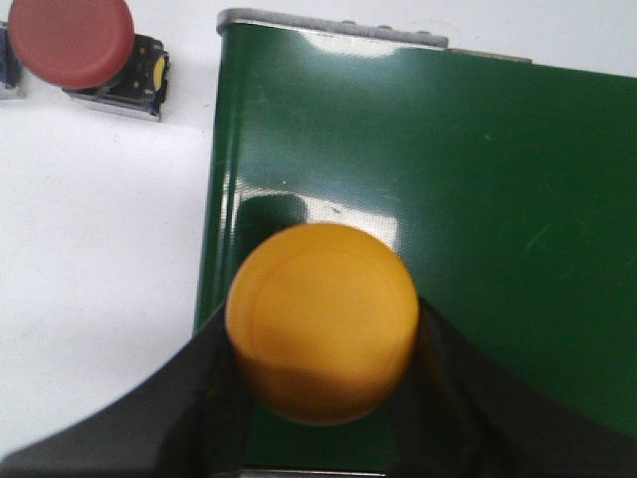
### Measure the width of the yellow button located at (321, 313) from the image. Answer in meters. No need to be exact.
0.04m

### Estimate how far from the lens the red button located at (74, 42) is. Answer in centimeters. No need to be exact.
16cm

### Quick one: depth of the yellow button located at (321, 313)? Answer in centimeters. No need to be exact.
10cm

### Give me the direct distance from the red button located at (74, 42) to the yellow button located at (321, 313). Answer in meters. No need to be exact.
0.13m

